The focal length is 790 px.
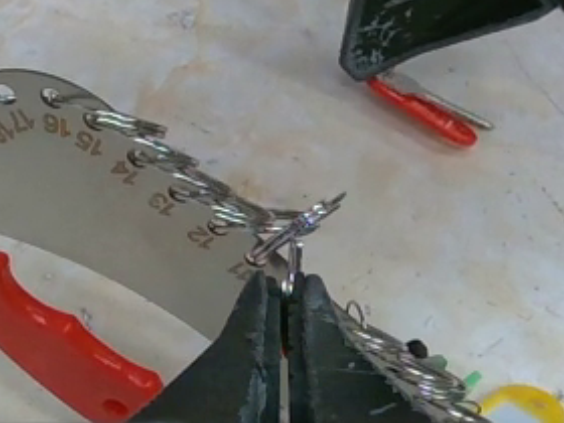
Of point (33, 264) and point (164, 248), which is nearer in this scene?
point (164, 248)

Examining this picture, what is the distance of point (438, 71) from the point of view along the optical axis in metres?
0.320

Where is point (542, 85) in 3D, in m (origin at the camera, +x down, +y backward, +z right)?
(-0.052, -0.320, 0.107)

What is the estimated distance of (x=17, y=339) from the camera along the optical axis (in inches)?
7.56

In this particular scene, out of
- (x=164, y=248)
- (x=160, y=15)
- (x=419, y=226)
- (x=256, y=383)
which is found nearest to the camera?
(x=256, y=383)

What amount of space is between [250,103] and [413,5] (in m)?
0.077

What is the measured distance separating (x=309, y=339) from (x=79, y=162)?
2.76 inches

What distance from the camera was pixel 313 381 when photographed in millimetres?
93

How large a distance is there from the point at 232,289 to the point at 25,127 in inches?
2.10

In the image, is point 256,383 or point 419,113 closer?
point 256,383

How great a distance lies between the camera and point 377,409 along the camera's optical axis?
0.085 m

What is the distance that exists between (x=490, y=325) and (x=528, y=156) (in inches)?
3.00

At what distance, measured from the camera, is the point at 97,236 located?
0.548ft

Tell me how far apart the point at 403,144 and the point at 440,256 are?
0.163 feet

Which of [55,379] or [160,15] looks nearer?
[55,379]

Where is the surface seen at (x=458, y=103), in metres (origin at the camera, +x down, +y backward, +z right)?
(-0.043, -0.311, 0.070)

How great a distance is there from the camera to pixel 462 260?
0.271 metres

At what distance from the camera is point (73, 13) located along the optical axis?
1.055 ft

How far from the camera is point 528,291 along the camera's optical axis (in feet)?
0.873

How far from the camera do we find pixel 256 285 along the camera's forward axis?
13.8cm

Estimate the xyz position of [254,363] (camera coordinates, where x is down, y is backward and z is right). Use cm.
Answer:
(1.9, -10.0, -0.3)

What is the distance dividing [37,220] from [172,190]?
34mm

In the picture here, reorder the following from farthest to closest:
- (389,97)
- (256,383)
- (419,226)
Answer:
(389,97), (419,226), (256,383)
